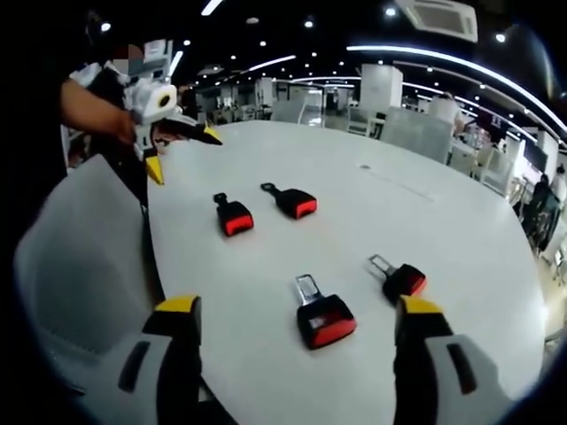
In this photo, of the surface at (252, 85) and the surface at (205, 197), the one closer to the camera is the surface at (205, 197).
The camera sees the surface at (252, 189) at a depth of 42.5 cm.
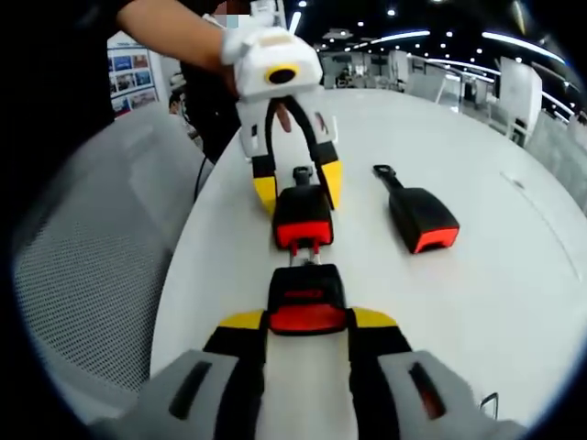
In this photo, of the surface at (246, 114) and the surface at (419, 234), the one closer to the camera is the surface at (419, 234).
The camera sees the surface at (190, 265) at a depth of 17.3 cm.
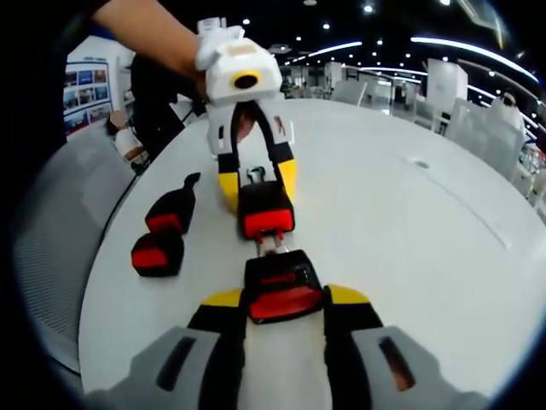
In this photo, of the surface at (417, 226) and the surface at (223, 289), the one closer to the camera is the surface at (223, 289).
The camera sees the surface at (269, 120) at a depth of 17.9 cm.
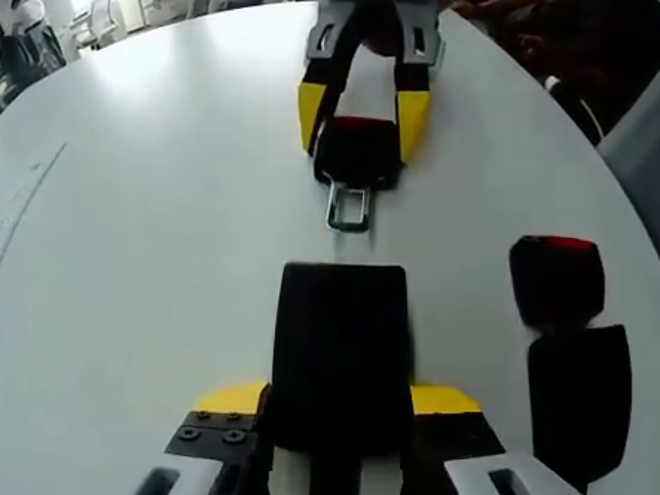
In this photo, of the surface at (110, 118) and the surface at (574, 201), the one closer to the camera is the surface at (574, 201).
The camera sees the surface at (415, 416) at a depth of 8.2 cm.
